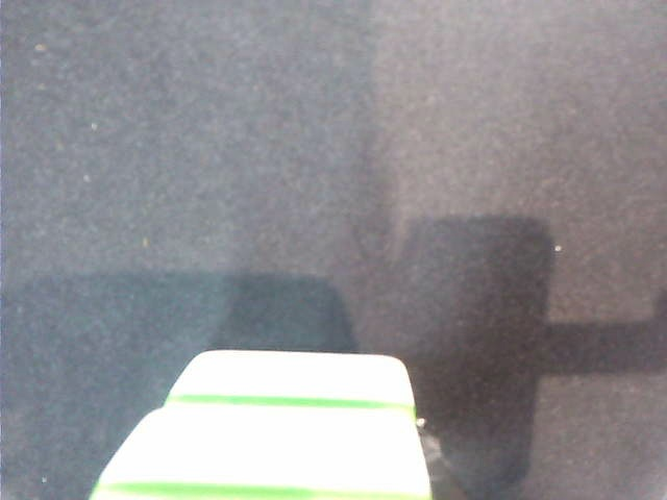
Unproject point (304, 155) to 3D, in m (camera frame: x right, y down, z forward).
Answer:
(-0.007, -0.019, 0.092)

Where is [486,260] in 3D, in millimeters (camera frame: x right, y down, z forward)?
(30, 2, 99)

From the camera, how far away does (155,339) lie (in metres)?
0.101

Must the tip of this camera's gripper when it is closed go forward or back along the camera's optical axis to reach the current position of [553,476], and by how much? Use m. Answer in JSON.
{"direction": "forward", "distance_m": 0.018}

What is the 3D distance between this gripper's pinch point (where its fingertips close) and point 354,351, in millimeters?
22

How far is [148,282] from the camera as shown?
0.098 m

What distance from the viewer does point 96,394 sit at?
0.104 metres

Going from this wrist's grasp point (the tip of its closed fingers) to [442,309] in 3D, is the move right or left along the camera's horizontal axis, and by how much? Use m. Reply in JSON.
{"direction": "right", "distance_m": 0.031}

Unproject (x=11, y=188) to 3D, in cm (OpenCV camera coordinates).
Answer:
(-6.4, -1.2, 9.2)

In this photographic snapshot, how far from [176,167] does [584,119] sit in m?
0.079

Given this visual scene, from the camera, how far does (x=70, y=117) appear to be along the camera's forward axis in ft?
0.292

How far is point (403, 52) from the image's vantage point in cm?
8.8

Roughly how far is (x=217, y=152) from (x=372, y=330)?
0.160 ft

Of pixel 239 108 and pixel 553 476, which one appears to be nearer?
pixel 239 108

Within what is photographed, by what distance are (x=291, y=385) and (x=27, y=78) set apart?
74 millimetres

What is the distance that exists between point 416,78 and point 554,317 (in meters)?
0.058

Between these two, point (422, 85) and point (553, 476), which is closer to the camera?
point (422, 85)

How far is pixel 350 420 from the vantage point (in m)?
0.071

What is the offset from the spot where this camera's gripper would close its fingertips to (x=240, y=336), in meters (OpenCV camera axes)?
(-0.013, -0.020, 0.006)

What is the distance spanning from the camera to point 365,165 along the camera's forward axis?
0.093 meters

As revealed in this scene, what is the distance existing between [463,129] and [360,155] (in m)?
0.021

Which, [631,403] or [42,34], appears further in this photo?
[631,403]

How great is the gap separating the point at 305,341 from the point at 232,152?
0.042 m

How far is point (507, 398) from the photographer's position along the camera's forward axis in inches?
4.21

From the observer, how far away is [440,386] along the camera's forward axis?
106 mm
